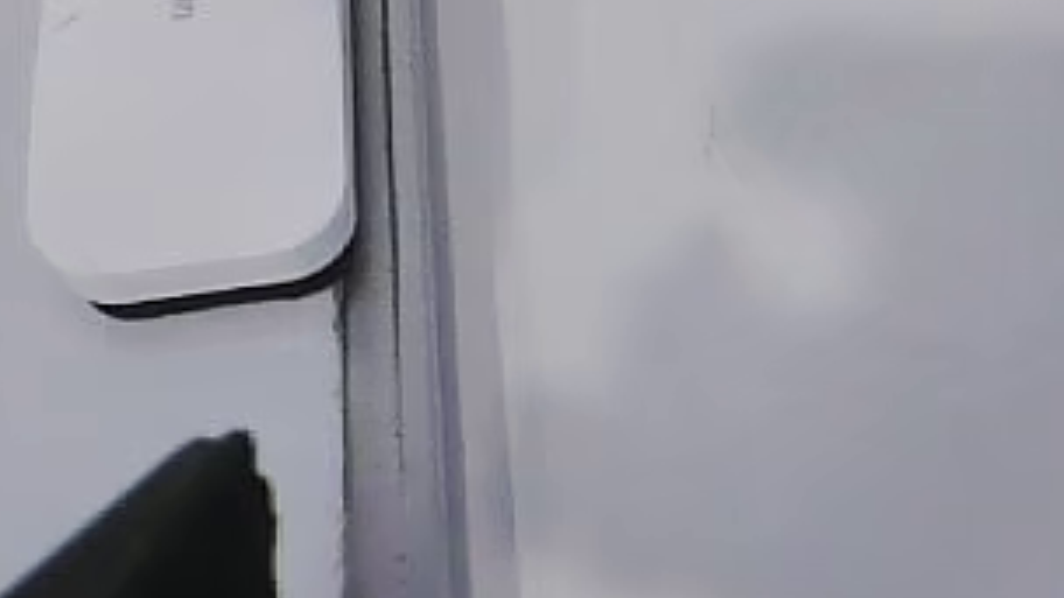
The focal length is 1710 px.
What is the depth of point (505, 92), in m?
0.388
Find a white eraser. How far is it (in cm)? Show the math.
Position in the image: (190, 106)
Edges: (35, 59), (346, 50)
Span in pixels = √((346 - 35)² + (59 - 50)²) = 311 px
Actual span ≈ 6.2 cm
Distance from the camera = focal length × actual span / span in pixels = 1710 × 6.2 / 311 = 34.1 cm
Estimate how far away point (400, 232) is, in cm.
35.5
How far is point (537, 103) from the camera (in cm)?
38.6
